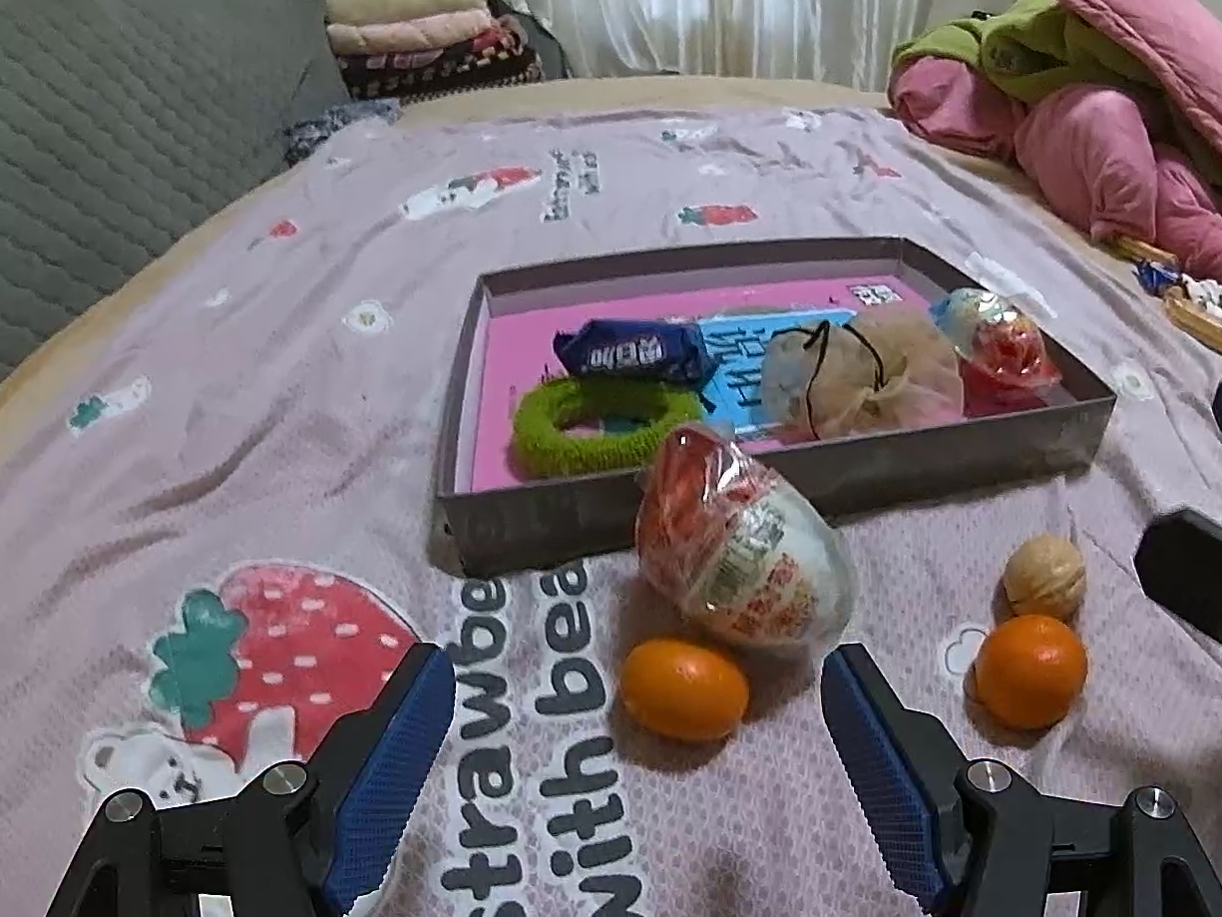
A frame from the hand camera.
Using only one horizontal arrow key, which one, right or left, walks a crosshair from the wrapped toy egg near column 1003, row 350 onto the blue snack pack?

left

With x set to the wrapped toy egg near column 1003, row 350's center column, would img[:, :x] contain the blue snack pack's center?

yes

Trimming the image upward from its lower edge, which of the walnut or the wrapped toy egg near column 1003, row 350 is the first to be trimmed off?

the walnut

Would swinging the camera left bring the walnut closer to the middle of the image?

no

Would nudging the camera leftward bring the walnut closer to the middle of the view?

no

